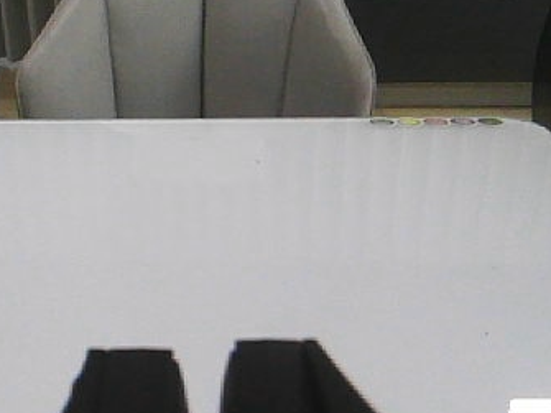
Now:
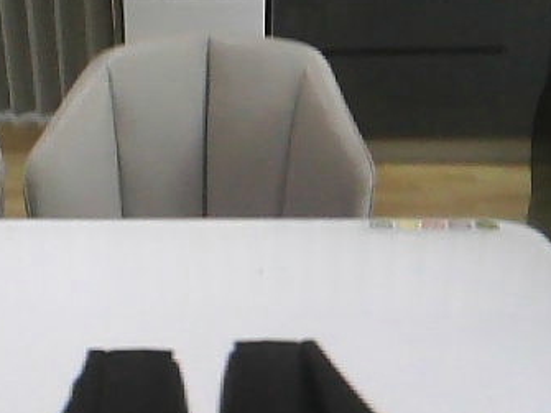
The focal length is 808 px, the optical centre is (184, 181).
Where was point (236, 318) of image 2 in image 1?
[233, 200]
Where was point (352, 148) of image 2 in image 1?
[354, 52]
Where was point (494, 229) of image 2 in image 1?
[497, 124]
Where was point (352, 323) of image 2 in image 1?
[352, 203]
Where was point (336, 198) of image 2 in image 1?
[336, 106]
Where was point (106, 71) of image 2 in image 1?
out of view
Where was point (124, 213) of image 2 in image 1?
[118, 117]
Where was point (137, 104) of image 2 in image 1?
[132, 11]
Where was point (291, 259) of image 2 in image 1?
[290, 149]
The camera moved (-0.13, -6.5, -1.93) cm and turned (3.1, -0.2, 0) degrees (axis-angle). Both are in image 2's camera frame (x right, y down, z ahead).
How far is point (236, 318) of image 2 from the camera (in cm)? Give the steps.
Match in image 1: (233, 200)
Lens distortion: small
With the camera's turn undone = (233, 200) rotated by (-3.1, 0.2, 0) degrees = (236, 244)
Disparity in y = 244 - 318 = -74 px
Pixels from centre = 244 - 181 = 63 px
Depth = (focal length * move down - pixels from centre * move ahead) / disparity = (808 * (-6.5) - 63 * (-1.93)) / (-74) = (-5252 - (-121.59)) / (-74) = -5130.41 / (-74) = 69.3 cm
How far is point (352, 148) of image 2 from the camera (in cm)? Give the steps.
Match in image 1: (354, 52)
Lens distortion: small
With the camera's turn undone = (354, 52) rotated by (-3.1, 0.2, 0) degrees = (356, 96)
Disparity in y = 96 - 148 = -52 px
Pixels from centre = 96 - 181 = -85 px
Depth = (focal length * move down - pixels from centre * move ahead) / disparity = (808 * (-6.5) - (-85) * (-1.93)) / (-52) = (-5252 - 164.05) / (-52) = -5416.05 / (-52) = 104.2 cm
